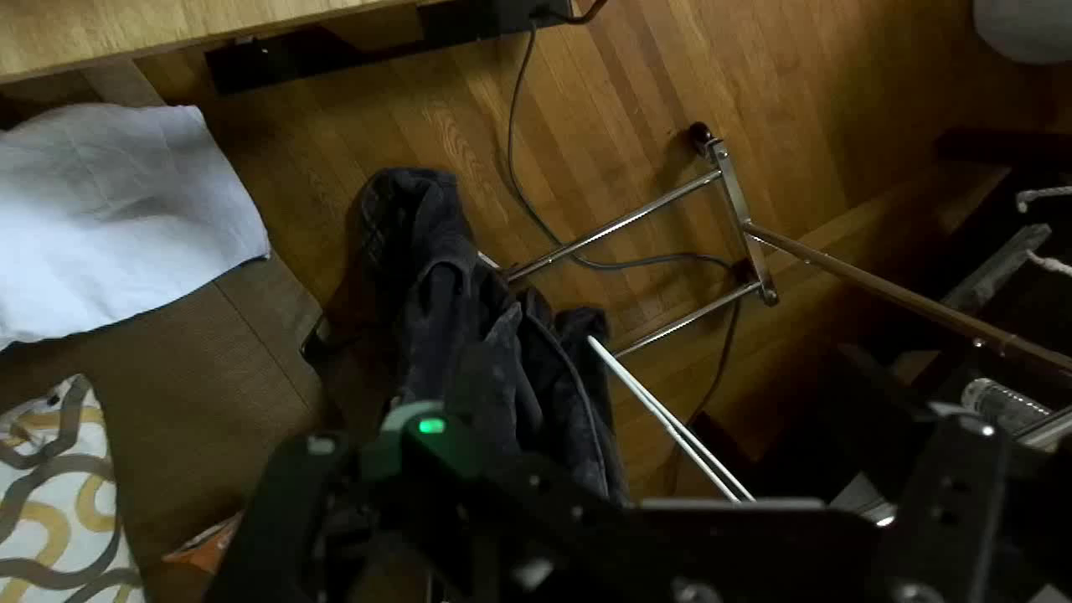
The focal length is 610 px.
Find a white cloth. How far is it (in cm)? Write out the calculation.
Location: (131, 223)
Opposite edges: (89, 105), (138, 312)
Size in the image = sqrt((138 - 89)**2 + (312 - 105)**2) = 213 px
Actual size ~ 26.5 cm
Depth = focal length * actual size / size in the image = 610 * 26.5 / 213 = 75.9 cm
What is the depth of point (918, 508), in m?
0.087
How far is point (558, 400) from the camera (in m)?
1.006
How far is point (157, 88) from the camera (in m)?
1.115
